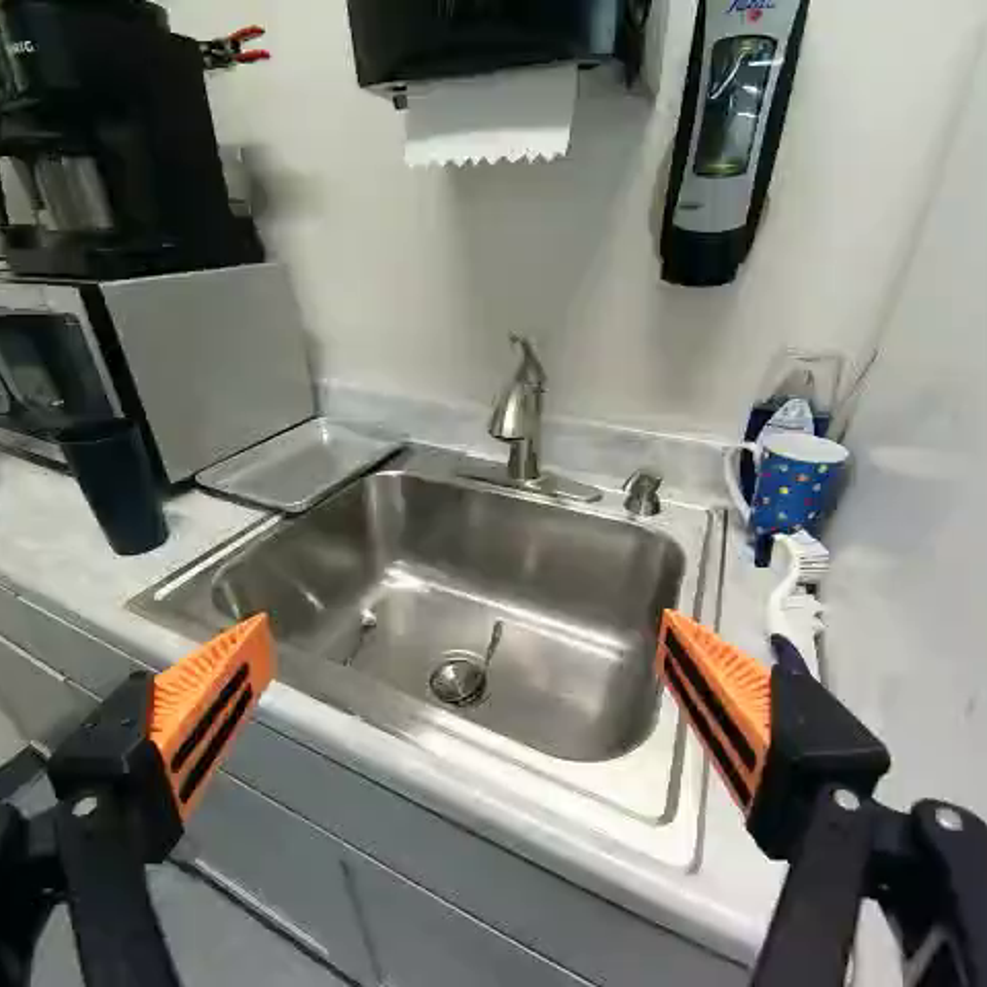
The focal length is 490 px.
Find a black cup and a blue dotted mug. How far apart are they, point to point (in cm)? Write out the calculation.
Black cup: pixel (105, 453), depth ≈ 55.8 cm
Blue dotted mug: pixel (800, 467), depth ≈ 54.8 cm
Gap across the image ≈ 79.7 cm
Depth gap = 55.8 - 54.8 = 1.0 cm
Distance = sqrt(gap across the image^2 + depth gap^2) = sqrt(79.7^2 + 1.0^2) = 79.7 cm
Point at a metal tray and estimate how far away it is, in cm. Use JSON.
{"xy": [303, 463], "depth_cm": 86.9}
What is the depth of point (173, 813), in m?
0.12
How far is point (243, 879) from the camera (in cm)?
82.6
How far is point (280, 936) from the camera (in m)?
0.92
